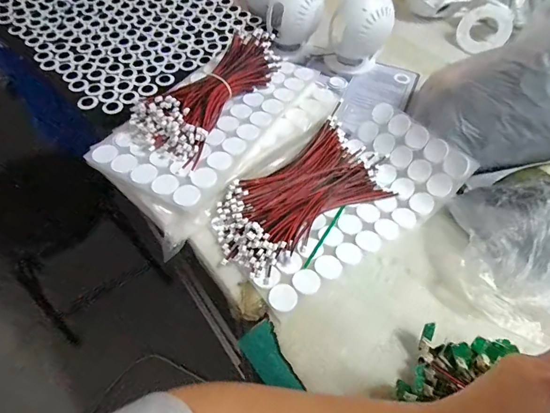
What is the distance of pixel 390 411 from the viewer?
257 millimetres

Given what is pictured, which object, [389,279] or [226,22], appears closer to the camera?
[389,279]

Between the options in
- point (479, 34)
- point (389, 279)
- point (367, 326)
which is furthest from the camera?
point (479, 34)

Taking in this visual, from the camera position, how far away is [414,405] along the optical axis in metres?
0.25

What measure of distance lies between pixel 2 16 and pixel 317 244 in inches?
27.92

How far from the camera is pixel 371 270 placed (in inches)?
15.91

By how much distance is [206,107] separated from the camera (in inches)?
17.68

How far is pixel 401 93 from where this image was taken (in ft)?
2.00

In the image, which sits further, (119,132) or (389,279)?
(119,132)

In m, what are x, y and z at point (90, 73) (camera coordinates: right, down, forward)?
(-0.291, -0.211, 0.572)

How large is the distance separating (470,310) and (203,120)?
36.8 centimetres

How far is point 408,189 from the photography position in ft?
1.52

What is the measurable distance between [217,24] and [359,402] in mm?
636

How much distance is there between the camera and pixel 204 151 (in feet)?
1.42

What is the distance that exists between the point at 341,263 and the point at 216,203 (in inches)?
6.37

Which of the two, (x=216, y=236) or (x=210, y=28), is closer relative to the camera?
(x=216, y=236)

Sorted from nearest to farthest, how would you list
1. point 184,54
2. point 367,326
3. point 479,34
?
point 367,326 → point 184,54 → point 479,34

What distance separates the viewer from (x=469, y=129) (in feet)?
1.45

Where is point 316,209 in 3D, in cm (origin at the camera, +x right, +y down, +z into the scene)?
(5.1, 0.4, 44.5)

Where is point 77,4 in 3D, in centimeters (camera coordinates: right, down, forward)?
(-37.9, -38.6, 69.2)

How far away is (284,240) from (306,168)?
115 mm

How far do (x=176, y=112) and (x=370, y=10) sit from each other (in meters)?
0.34

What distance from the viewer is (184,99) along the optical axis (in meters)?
0.44
